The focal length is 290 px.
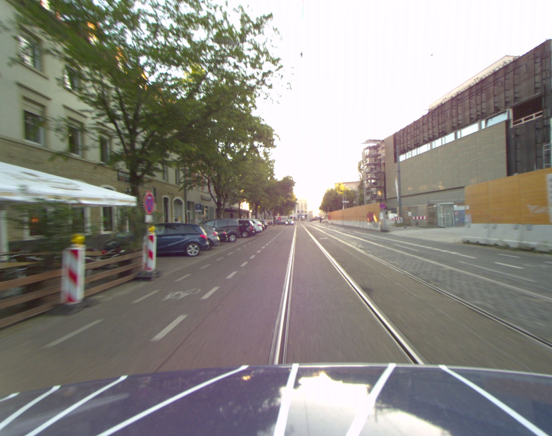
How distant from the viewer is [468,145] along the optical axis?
3923cm

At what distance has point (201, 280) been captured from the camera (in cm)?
838

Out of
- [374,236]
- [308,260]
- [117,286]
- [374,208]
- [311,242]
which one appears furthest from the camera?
[374,208]

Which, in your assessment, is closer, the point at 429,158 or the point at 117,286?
the point at 117,286

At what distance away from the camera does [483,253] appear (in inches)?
434

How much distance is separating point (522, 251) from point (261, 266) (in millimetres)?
10263

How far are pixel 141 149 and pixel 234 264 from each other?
5734 millimetres

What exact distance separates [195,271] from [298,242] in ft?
32.4

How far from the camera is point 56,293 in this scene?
5.63 meters

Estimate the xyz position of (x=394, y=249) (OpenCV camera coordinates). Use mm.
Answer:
(5683, 1498, 13244)

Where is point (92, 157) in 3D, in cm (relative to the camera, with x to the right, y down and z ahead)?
(-965, -318, 1593)

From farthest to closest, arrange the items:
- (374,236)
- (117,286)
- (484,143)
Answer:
(484,143) → (374,236) → (117,286)

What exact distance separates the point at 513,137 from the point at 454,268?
35661 millimetres

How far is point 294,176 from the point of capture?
4387 centimetres

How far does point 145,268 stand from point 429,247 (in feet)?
41.0

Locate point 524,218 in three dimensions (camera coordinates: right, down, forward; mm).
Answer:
(9827, 28, 10572)

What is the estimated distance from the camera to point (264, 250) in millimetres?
15694

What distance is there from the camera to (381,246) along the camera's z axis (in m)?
14.7

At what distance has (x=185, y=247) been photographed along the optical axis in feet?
43.0

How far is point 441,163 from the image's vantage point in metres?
45.2

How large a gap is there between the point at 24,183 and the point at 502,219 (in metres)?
16.3

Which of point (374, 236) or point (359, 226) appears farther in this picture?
point (359, 226)

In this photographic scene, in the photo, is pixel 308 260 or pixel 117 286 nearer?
pixel 117 286
